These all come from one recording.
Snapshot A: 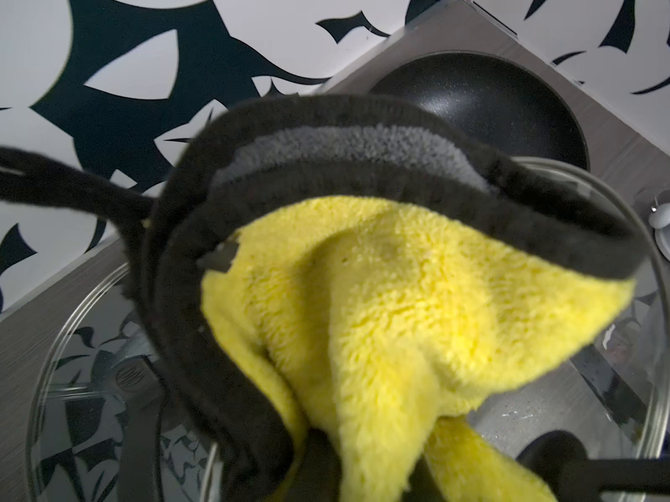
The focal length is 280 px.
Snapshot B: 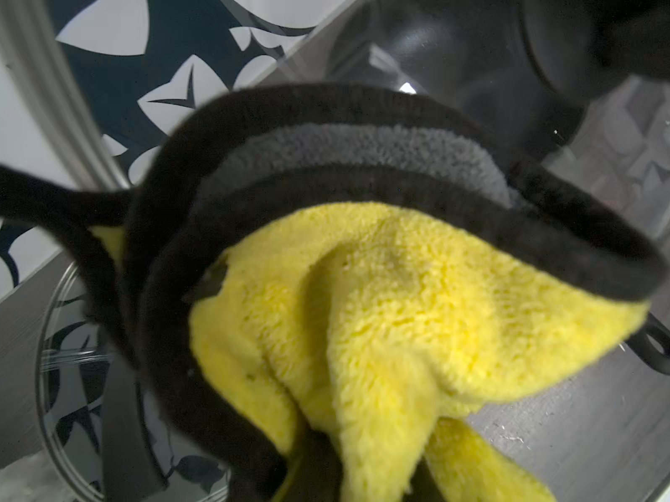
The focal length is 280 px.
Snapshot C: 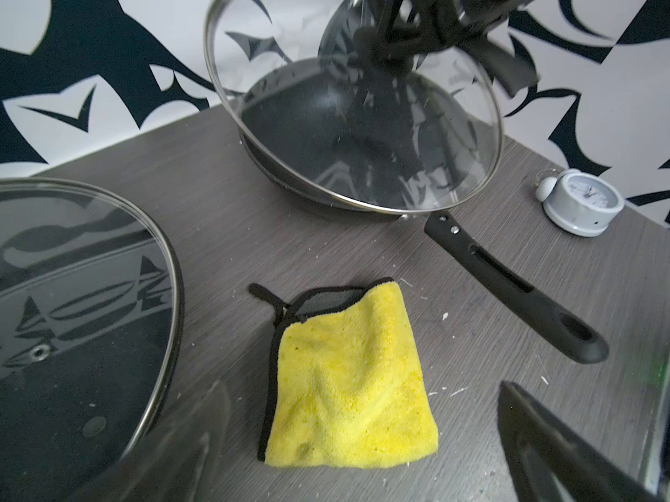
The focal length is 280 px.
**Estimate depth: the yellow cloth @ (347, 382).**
Roughly 23.9 cm.

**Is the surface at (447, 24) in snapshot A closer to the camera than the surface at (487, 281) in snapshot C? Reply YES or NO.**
NO.

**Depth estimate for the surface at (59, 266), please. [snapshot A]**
Roughly 47.1 cm.

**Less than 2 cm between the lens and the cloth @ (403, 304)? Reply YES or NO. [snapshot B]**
NO.

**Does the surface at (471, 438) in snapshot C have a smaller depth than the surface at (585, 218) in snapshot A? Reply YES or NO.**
NO.

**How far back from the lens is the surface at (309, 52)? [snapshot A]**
Roughly 46.5 cm.

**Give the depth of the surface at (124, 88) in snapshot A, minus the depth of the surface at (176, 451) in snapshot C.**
28.5 cm.

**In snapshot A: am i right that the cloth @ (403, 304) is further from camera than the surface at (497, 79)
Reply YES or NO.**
NO.

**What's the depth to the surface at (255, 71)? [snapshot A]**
Roughly 43.8 cm.

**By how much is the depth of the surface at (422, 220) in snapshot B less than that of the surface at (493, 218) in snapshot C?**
34.1 cm.

